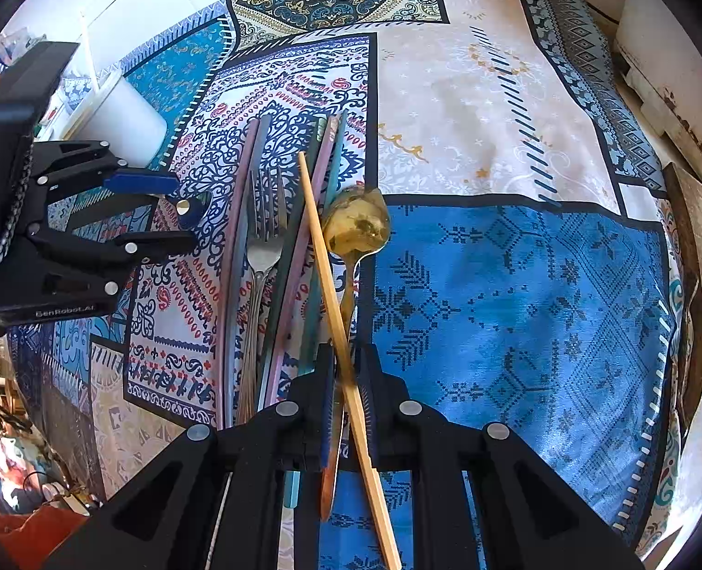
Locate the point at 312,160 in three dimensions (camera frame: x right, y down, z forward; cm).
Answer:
(-2.3, -7.5, 15.8)

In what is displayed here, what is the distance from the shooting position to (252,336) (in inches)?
5.48

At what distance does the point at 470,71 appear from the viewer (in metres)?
0.16

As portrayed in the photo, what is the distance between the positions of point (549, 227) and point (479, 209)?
0.04 metres

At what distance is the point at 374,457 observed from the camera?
68 mm

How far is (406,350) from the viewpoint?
4.97 inches

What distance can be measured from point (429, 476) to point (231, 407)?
0.12 meters

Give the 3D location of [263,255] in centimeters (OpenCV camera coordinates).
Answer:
(-4.8, -1.6, 15.1)

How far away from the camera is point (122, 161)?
0.13 metres

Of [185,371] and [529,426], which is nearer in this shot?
[529,426]

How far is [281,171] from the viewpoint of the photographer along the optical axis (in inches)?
6.44

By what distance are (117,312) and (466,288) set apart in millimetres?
245

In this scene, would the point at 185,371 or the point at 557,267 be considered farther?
the point at 185,371

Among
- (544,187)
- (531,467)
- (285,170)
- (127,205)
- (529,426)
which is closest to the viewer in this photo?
(531,467)

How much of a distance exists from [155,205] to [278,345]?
0.16 meters

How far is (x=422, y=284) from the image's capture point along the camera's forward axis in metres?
0.13

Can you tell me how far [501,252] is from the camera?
12.6 cm

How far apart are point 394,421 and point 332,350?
4.3 cm

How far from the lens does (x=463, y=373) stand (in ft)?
0.39

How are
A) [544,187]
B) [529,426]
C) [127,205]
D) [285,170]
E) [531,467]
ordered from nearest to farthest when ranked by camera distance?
[531,467] → [529,426] → [544,187] → [285,170] → [127,205]

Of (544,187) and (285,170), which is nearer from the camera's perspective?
(544,187)

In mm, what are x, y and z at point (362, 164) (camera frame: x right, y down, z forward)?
(7, -70, 154)

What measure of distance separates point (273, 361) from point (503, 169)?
164mm
